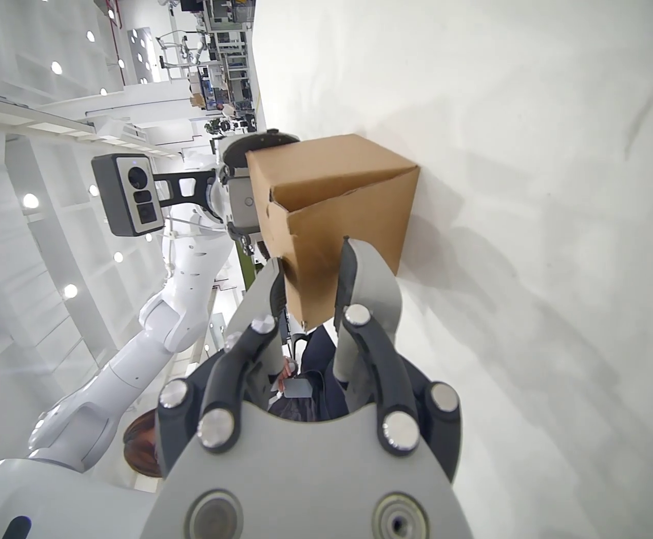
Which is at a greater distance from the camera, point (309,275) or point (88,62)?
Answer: Farther: point (88,62)
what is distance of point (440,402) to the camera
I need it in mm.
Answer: Around 67 mm.
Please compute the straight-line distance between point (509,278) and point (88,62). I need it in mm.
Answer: Approximately 6984 mm.
